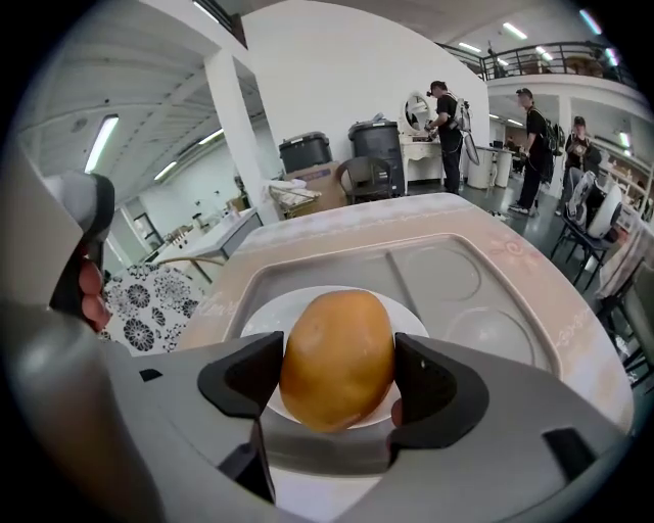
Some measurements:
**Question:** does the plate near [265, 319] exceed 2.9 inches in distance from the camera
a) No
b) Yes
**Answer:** b)

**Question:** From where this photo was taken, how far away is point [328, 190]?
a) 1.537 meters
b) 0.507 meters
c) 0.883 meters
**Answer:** a)

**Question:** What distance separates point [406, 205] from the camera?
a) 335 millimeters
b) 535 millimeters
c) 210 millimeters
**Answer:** a)

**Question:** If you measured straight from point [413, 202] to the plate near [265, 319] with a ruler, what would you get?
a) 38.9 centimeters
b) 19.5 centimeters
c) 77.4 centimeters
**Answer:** a)

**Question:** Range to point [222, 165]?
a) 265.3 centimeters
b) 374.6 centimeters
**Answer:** b)

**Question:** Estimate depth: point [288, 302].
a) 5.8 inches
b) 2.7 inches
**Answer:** a)

